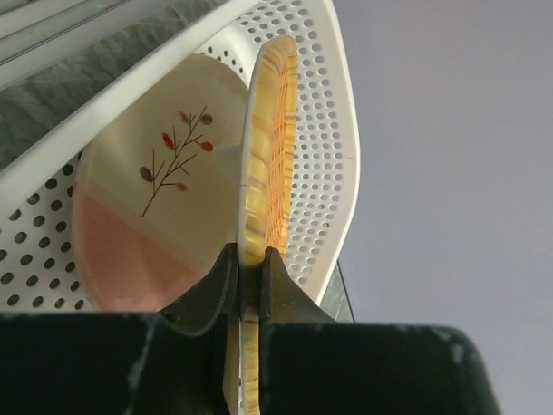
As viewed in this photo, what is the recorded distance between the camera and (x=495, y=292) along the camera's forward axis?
514mm

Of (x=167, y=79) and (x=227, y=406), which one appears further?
(x=167, y=79)

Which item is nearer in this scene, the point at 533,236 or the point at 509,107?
the point at 509,107

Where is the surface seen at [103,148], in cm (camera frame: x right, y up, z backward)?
(-9.1, 3.1, -18.4)

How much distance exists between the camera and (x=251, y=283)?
100 mm

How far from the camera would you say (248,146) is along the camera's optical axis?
4.79 inches

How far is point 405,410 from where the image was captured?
0.029m

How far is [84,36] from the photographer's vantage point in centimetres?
20.4

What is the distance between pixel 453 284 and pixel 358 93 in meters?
0.336

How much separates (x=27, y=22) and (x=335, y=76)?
0.236m

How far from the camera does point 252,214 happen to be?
0.394 feet

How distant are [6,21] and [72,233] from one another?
115mm

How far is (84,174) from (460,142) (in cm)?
36.5

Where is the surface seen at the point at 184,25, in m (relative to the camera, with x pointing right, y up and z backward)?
(-0.067, 0.132, -0.257)

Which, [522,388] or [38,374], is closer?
[38,374]

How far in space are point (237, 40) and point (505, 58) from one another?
0.235 meters

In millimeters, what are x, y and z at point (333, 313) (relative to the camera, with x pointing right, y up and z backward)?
(98, -182, -611)

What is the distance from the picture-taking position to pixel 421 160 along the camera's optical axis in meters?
0.423

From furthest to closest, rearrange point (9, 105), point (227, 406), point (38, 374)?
1. point (9, 105)
2. point (227, 406)
3. point (38, 374)

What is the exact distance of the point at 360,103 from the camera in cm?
40.7

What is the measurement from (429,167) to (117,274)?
36.4 cm

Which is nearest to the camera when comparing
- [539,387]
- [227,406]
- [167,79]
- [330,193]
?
[227,406]

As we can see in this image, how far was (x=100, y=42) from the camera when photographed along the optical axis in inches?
8.15
